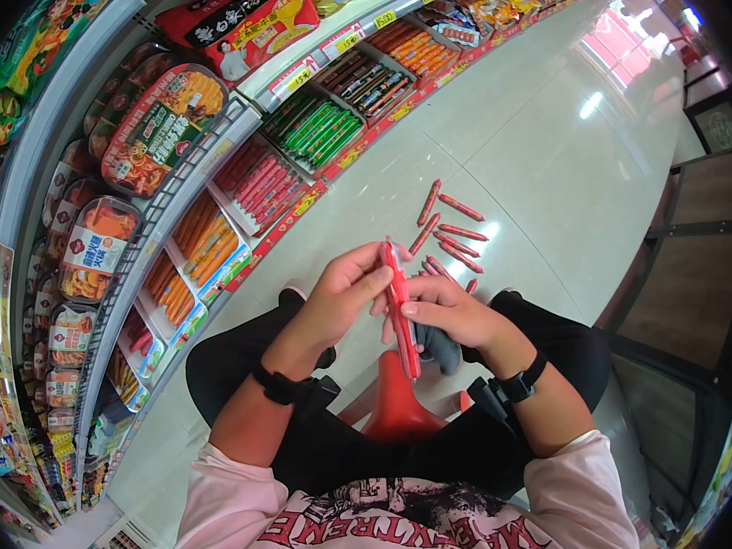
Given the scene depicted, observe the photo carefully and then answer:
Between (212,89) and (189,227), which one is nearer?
(212,89)

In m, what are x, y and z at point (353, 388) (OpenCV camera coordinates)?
(-0.041, 0.389, 0.908)

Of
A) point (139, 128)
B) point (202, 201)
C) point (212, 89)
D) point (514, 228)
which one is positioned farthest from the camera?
point (514, 228)

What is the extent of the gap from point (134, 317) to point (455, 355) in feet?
3.346

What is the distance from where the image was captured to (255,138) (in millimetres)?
720

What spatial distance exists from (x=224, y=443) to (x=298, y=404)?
4.75 inches

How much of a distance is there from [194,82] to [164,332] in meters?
0.737

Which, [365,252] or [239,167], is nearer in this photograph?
[365,252]

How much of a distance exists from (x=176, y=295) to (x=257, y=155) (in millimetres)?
489

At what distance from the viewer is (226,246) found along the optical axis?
67.4cm

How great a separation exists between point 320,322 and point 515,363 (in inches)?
9.53

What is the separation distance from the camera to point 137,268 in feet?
1.309

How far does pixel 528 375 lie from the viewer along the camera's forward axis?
11.51 inches

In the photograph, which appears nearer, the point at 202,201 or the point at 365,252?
the point at 365,252

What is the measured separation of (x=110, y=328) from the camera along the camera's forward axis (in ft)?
1.348

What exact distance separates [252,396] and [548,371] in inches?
14.69

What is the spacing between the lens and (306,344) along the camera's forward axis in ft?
0.978

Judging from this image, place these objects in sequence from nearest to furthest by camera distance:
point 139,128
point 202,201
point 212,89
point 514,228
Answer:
point 139,128 < point 212,89 < point 202,201 < point 514,228

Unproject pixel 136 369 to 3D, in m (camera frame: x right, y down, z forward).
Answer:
(-0.812, 0.329, 0.704)

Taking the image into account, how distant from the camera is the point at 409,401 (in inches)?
25.96

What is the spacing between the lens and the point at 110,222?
310mm

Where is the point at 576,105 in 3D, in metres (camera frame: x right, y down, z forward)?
(0.981, -0.792, 0.843)

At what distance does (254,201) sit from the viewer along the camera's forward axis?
70.7cm
